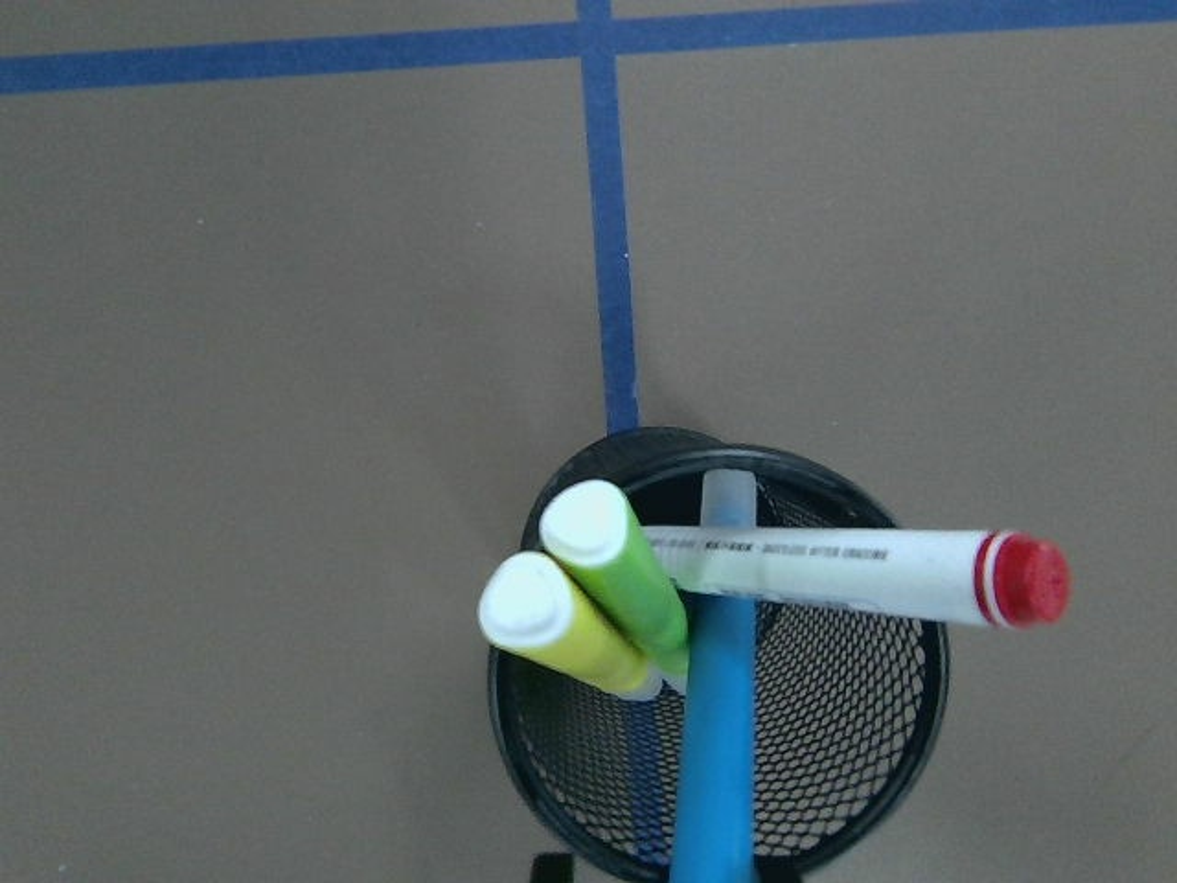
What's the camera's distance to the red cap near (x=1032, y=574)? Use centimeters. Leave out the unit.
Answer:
13.0
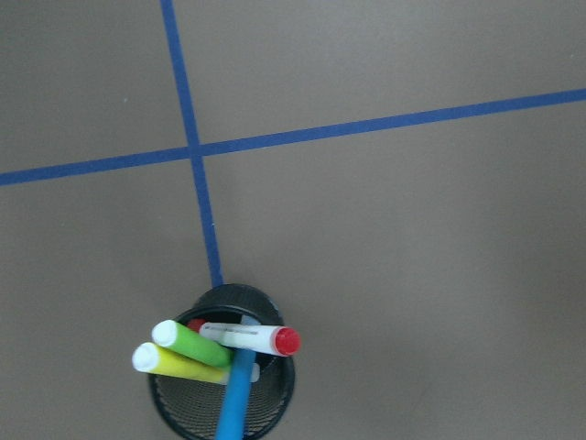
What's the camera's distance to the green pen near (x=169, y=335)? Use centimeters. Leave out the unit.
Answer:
23.9
